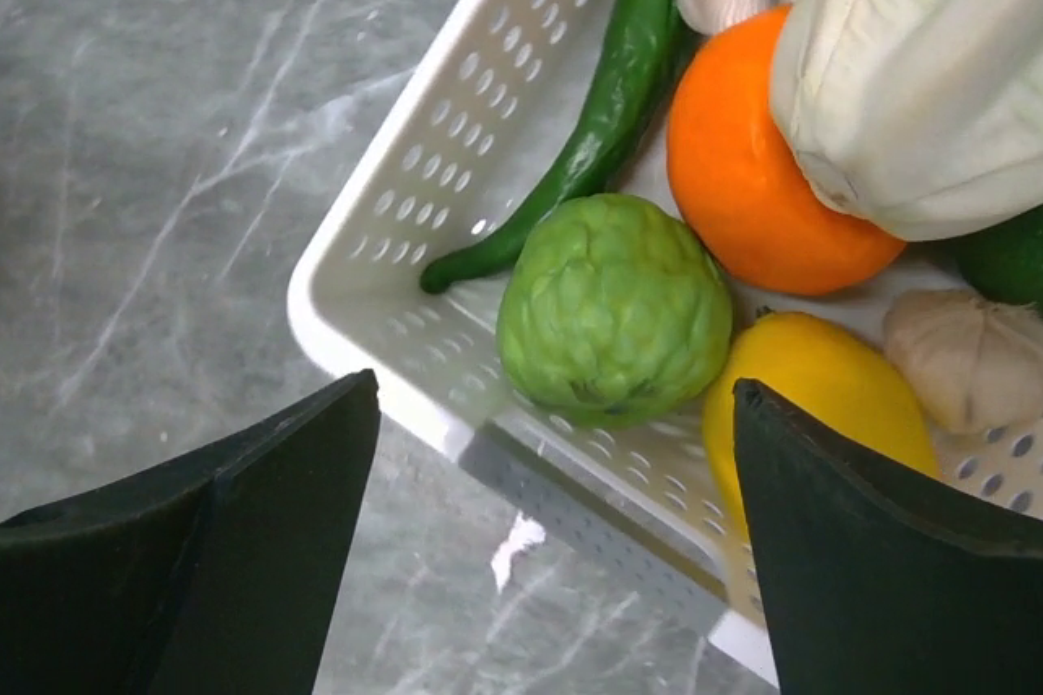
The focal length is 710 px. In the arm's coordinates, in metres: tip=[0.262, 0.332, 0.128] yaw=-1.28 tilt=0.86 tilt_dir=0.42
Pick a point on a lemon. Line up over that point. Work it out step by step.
Lemon: pixel (796, 353)
Going straight down, the gripper lands at: (582, 366)
Gap right in the picture ≈ 0.060 m
Gap up in the picture ≈ 0.003 m
Picture right, in the arm's axes = (cos(yaw), sin(yaw)) = (cos(-1.28), sin(-1.28)) = (0.287, -0.958)
Picture up, in the arm's axes = (-sin(yaw), cos(yaw)) = (0.958, 0.287)
Move = gap right * picture right + gap up * picture up = 0.060 * (0.287, -0.958) + 0.003 * (0.958, 0.287) = (0.020, -0.057) m
Target = tip + move = (0.262, 0.332) + (0.020, -0.057) = (0.282, 0.275) m
Distance to move = sqrt(0.020^2 + (-0.057)^2) = 0.060 m
Lined up before the move (within 0.02 m)? 0.060 >= 0.02, so no
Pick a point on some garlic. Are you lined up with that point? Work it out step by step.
Garlic: pixel (969, 346)
Going straight down, the gripper lands at: (582, 366)
Gap right in the picture ≈ 0.111 m
Gap up in the picture ≈ 0.004 m
Picture right, in the arm's axes = (cos(yaw), sin(yaw)) = (cos(-1.28), sin(-1.28)) = (0.287, -0.958)
Picture up, in the arm's axes = (-sin(yaw), cos(yaw)) = (0.958, 0.287)
Move = gap right * picture right + gap up * picture up = 0.111 * (0.287, -0.958) + 0.004 * (0.958, 0.287) = (0.036, -0.105) m
Target = tip + move = (0.262, 0.332) + (0.036, -0.105) = (0.298, 0.227) m
Distance to move = sqrt(0.036^2 + (-0.105)^2) = 0.111 m
Lined up (within 0.02 m)? 0.111 >= 0.02, so no
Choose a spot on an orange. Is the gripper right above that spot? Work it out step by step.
Orange: pixel (791, 247)
Going straight down, the gripper lands at: (582, 366)
Gap right in the picture ≈ 0.057 m
Gap up in the picture ≈ 0.033 m
Picture right, in the arm's axes = (cos(yaw), sin(yaw)) = (cos(-1.28), sin(-1.28)) = (0.287, -0.958)
Picture up, in the arm's axes = (-sin(yaw), cos(yaw)) = (0.958, 0.287)
Move = gap right * picture right + gap up * picture up = 0.057 * (0.287, -0.958) + 0.033 * (0.958, 0.287) = (0.048, -0.045) m
Target = tip + move = (0.262, 0.332) + (0.048, -0.045) = (0.310, 0.287) m
Distance to move = sqrt(0.048^2 + (-0.045)^2) = 0.066 m
Lined up (within 0.02 m)? 0.066 >= 0.02, so no
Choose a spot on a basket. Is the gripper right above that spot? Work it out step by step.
Basket: pixel (476, 127)
Going straight down, the gripper lands at: (582, 366)
Gap right in the picture ≈ -0.038 m
Gap up in the picture ≈ 0.073 m
Picture right, in the arm's axes = (cos(yaw), sin(yaw)) = (cos(-1.28), sin(-1.28)) = (0.287, -0.958)
Picture up, in the arm's axes = (-sin(yaw), cos(yaw)) = (0.958, 0.287)
Move = gap right * picture right + gap up * picture up = -0.038 * (0.287, -0.958) + 0.073 * (0.958, 0.287) = (0.059, 0.057) m
Target = tip + move = (0.262, 0.332) + (0.059, 0.057) = (0.321, 0.389) m
Distance to move = sqrt(0.059^2 + 0.057^2) = 0.082 m
Lined up (within 0.02 m)? 0.082 >= 0.02, so no
